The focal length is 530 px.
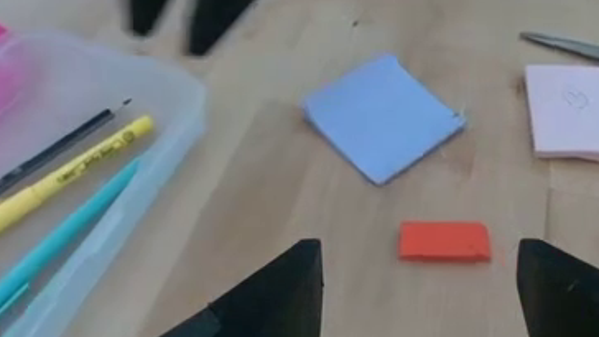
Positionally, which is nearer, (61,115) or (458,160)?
(458,160)

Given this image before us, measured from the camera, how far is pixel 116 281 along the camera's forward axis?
11.22 inches

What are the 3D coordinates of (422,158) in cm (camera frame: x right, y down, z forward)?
(7.5, -0.6, 31.9)

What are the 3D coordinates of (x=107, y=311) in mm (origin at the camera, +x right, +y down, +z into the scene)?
(-92, 70, 275)

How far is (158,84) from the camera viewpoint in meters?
0.33

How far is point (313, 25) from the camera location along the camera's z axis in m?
0.40

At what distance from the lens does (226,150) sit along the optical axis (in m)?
0.33

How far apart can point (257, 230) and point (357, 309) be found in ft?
0.23

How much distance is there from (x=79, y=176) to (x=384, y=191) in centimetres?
17.3

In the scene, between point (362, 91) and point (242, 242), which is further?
point (362, 91)

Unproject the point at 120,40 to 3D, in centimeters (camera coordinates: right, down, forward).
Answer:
(-12.6, -9.2, 40.3)

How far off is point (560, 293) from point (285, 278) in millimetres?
45

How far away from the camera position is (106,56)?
338mm

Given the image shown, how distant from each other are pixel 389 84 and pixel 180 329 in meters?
0.30

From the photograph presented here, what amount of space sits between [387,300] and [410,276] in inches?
0.70

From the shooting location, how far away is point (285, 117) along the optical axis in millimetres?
346

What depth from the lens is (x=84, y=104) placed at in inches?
14.00

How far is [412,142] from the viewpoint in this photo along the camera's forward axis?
1.056 feet

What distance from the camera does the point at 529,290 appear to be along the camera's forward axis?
9.5 cm

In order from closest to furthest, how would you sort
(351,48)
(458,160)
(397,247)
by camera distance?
(397,247) < (458,160) < (351,48)

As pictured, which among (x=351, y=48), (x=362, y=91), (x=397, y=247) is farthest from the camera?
(x=351, y=48)

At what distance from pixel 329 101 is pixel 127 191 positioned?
0.442 ft

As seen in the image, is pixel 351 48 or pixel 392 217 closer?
pixel 392 217
